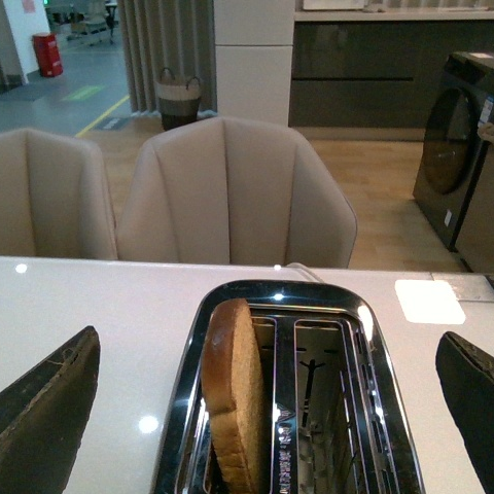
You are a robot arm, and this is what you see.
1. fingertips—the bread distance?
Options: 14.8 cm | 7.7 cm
14.8 cm
